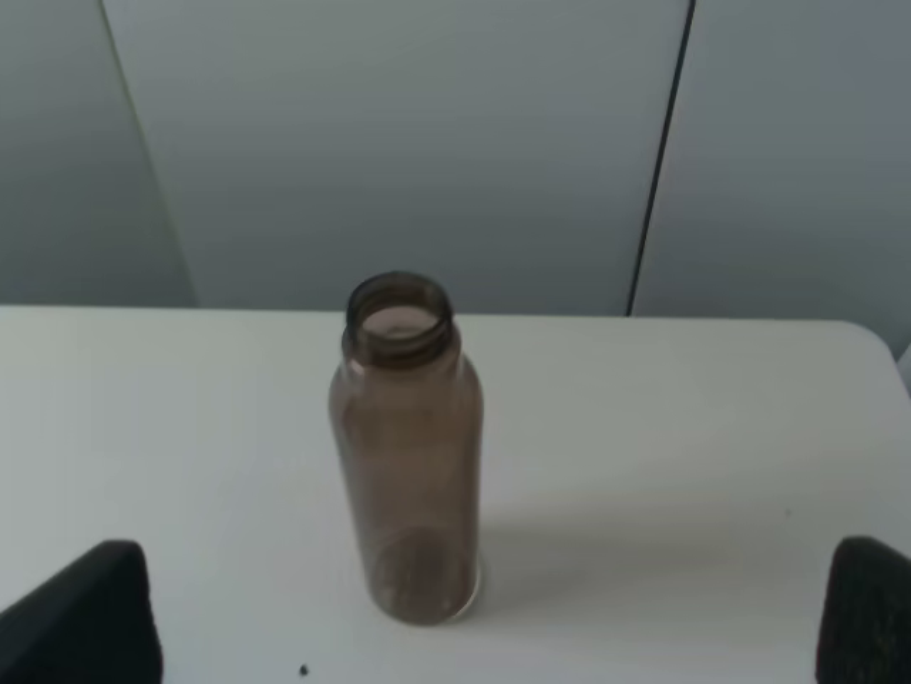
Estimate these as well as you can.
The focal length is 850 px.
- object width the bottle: 5.9 cm.
